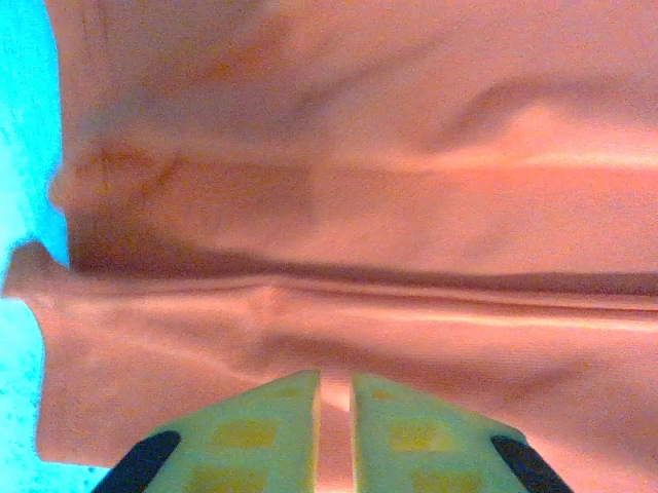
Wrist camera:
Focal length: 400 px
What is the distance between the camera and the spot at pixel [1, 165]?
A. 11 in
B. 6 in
B.
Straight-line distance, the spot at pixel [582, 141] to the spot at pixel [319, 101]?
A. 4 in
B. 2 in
A.
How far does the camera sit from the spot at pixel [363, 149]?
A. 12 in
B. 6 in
B.
